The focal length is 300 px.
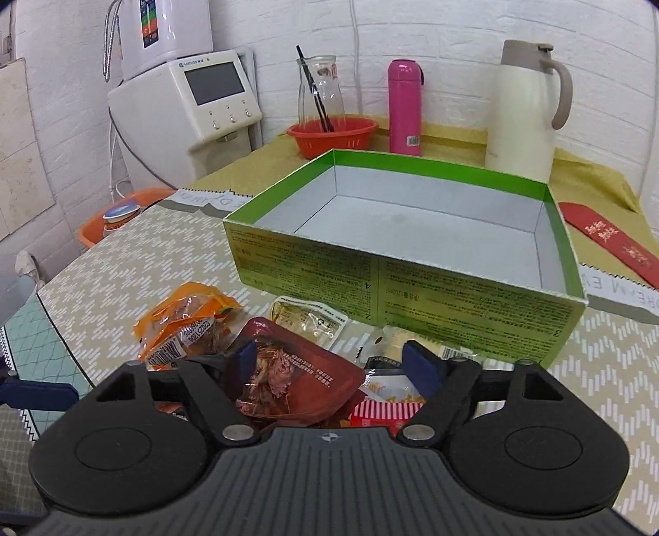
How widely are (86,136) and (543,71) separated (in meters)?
1.248

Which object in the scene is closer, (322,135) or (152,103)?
(322,135)

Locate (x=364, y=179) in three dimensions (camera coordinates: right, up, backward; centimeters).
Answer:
(4.5, 11.9, -40.2)

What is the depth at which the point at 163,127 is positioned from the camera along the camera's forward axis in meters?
0.635

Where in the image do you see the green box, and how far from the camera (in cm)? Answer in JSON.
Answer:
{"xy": [412, 289], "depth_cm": 19.8}

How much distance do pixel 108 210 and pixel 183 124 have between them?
33.6 cm

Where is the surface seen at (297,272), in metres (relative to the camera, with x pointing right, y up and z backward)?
(-0.026, -0.004, -0.244)

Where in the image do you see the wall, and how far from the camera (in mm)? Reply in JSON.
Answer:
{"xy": [453, 50], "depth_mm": 468}

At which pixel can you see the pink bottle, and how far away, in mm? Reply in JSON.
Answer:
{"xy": [406, 107], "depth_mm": 519}

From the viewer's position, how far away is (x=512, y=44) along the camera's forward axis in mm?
344

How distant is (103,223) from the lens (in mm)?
688

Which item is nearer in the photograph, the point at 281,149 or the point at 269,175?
the point at 269,175

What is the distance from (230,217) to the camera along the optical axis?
25.9cm

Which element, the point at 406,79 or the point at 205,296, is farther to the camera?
the point at 406,79

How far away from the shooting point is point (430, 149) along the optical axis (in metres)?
0.602

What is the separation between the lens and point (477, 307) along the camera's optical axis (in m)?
0.180

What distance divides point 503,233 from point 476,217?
0.041 m

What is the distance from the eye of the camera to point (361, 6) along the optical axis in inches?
19.25

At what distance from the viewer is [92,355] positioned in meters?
0.224

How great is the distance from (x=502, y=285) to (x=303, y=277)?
14.8 centimetres
